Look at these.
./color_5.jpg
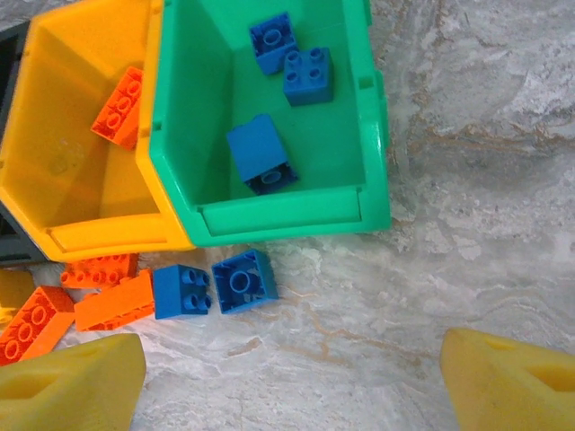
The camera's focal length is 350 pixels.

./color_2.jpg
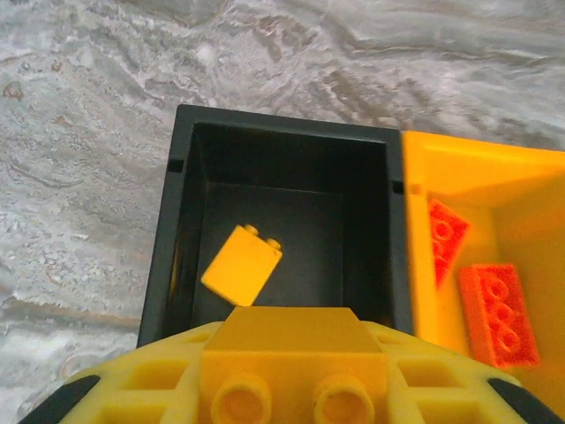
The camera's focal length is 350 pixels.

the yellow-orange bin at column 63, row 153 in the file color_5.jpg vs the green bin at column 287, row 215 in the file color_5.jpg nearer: the green bin
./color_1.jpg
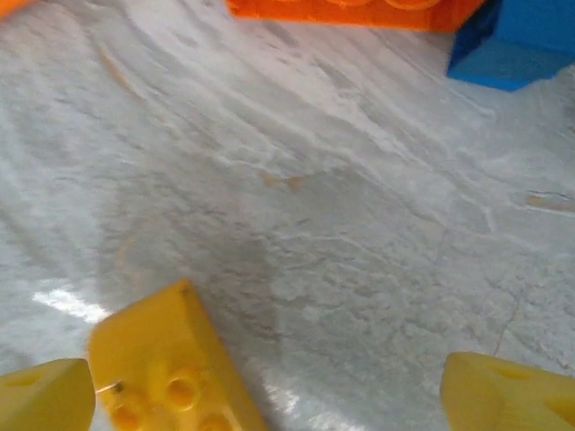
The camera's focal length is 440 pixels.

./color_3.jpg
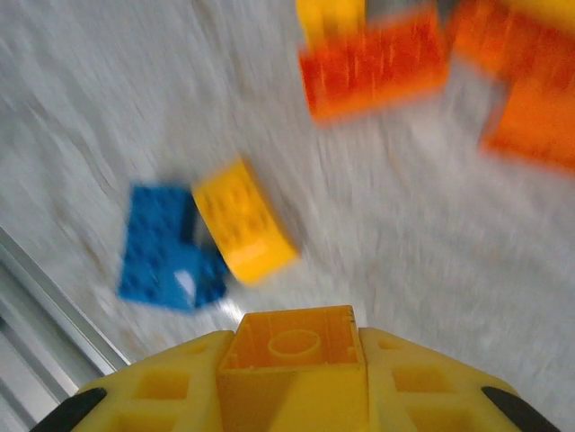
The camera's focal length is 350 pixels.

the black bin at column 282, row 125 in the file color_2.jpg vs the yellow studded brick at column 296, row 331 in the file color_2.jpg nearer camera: the yellow studded brick
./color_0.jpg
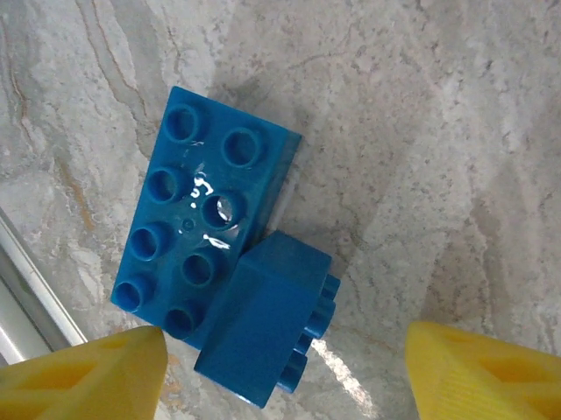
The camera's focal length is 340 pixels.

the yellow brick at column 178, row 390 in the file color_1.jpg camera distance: 11.0 centimetres
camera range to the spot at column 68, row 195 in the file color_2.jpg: 23.1 centimetres
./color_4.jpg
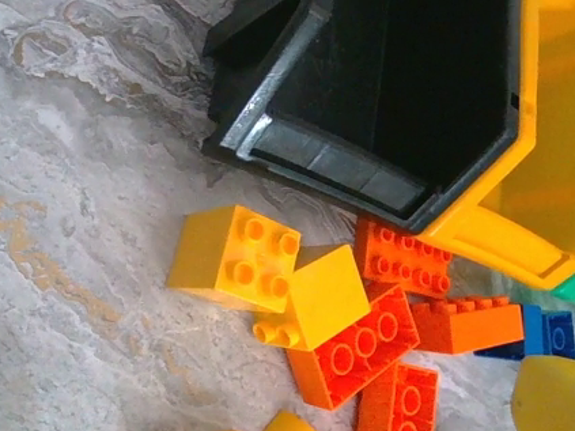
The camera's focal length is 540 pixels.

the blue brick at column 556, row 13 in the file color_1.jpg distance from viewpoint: 9.1 centimetres
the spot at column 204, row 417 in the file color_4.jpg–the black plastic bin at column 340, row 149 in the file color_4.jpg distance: 12.1 centimetres
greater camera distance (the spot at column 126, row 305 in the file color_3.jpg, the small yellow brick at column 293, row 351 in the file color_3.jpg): the spot at column 126, row 305 in the file color_3.jpg
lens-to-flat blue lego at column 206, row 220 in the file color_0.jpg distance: 8.3 centimetres
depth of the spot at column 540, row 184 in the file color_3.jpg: 15.9 centimetres
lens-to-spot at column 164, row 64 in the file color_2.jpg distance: 27.1 centimetres
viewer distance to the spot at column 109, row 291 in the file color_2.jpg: 21.7 centimetres
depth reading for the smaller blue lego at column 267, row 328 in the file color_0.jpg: 7.4 centimetres
